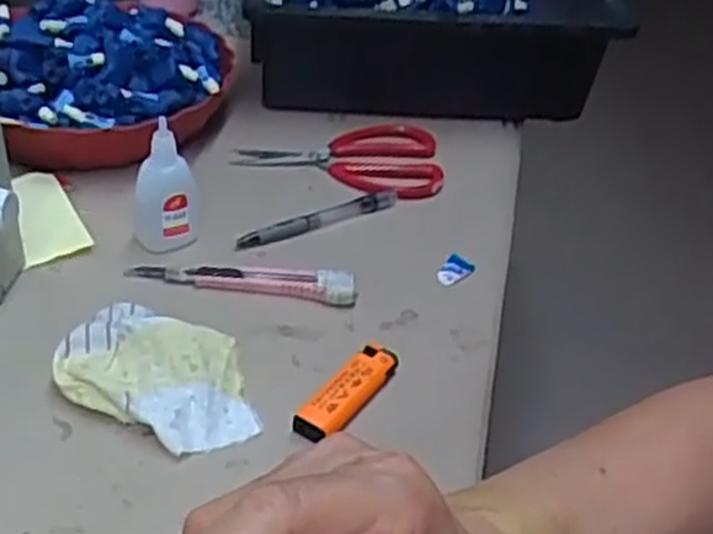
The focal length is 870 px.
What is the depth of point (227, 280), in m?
0.566
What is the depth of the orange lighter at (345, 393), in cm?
50.3
